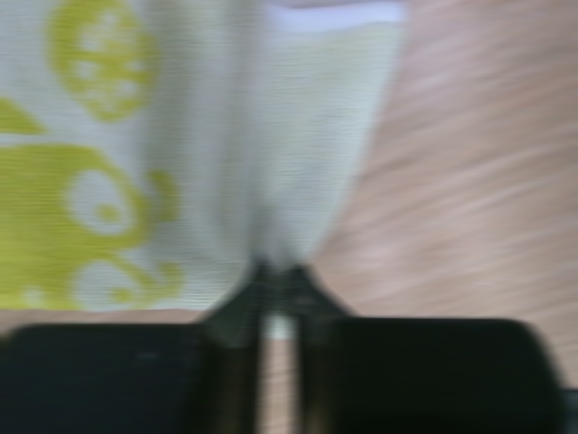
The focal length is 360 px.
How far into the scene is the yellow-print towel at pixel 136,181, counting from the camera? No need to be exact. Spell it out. twelve centimetres
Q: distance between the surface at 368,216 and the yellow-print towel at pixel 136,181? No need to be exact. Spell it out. nine centimetres
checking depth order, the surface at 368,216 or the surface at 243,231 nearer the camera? the surface at 243,231
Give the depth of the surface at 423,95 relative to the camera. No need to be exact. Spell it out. twelve centimetres
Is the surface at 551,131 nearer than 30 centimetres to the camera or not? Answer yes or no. yes
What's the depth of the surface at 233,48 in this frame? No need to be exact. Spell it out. ten centimetres
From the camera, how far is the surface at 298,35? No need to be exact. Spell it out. nine centimetres
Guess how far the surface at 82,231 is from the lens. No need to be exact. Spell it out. thirteen centimetres
